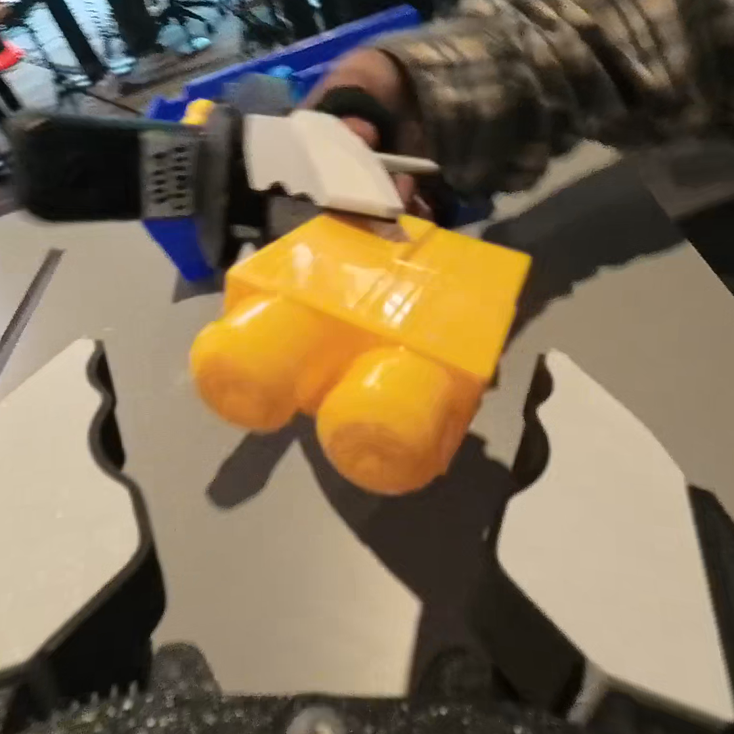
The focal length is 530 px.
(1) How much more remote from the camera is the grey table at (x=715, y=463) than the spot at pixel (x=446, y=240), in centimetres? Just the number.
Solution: 12.5
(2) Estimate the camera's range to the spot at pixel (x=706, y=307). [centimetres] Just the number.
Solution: 34.5
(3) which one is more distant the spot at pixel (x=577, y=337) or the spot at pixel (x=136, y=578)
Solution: spot at pixel (x=577, y=337)
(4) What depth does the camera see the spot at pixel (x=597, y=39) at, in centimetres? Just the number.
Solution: 30.7
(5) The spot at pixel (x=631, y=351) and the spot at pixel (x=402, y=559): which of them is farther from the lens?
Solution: spot at pixel (x=631, y=351)
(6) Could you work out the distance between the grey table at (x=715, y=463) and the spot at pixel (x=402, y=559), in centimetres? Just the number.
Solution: 16.5
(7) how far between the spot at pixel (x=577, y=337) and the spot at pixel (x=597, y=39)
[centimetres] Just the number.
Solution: 16.8
